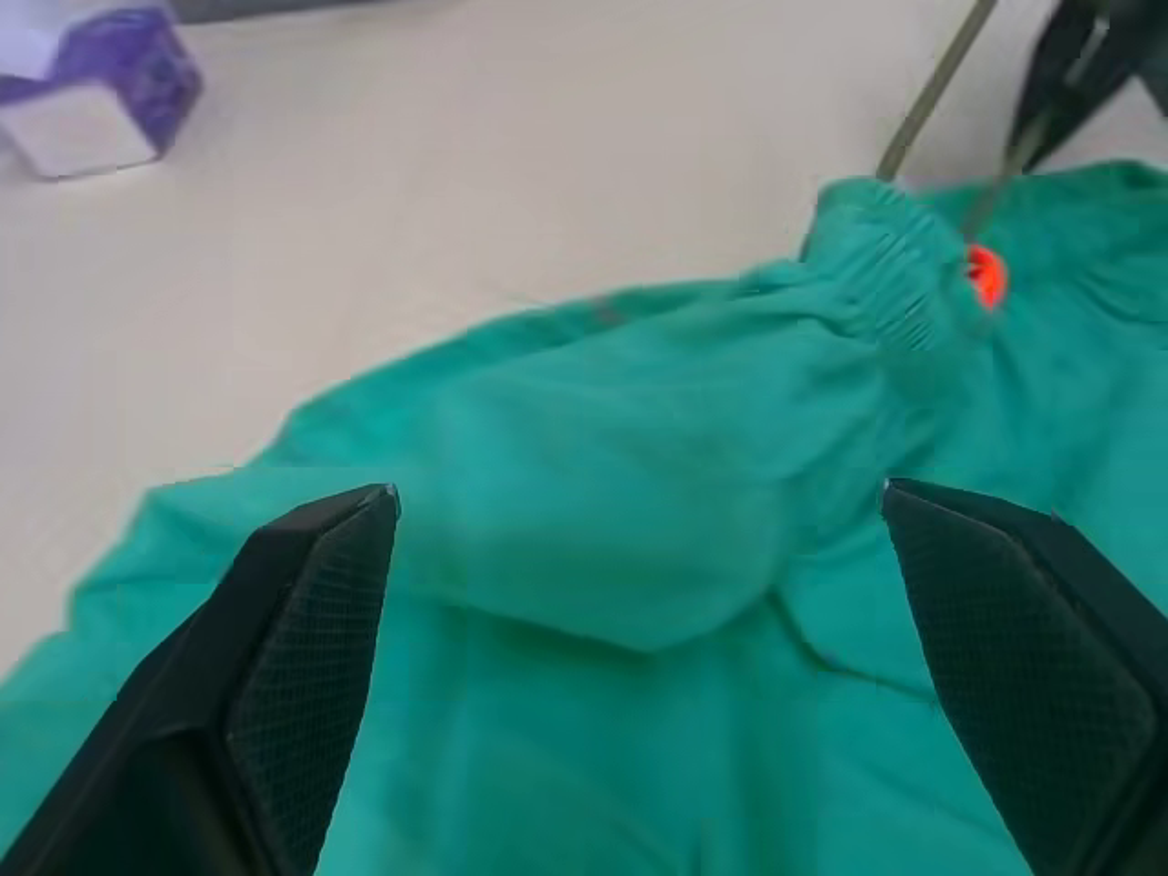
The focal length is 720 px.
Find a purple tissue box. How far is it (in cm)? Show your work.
Location: (119, 92)
Endpoints: (66, 37), (133, 163)
Apparent size = √((133 − 66)² + (163 − 37)²) = 143 px
Actual size ≈ 9.5 cm
Depth = focal length × actual size ÷ apparent size = 720 × 9.5 ÷ 143 = 47.8 cm
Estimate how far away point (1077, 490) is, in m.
0.207
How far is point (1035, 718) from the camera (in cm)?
7.0
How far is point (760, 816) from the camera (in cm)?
16.9
